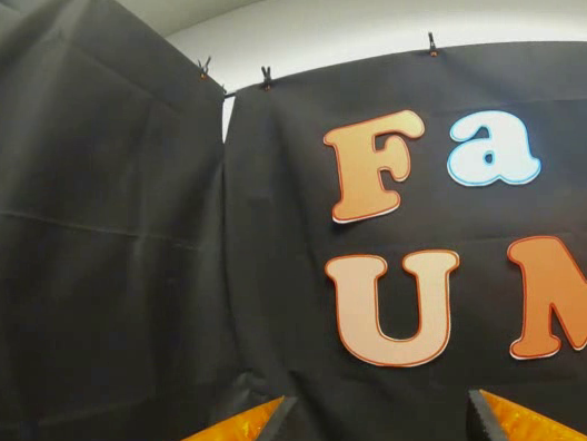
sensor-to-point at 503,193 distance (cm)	68
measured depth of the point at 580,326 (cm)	53
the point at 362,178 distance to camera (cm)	86
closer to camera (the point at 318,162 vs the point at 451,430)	point at 451,430
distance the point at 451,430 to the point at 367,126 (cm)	88
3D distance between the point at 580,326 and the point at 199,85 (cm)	123
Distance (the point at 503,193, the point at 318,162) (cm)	47
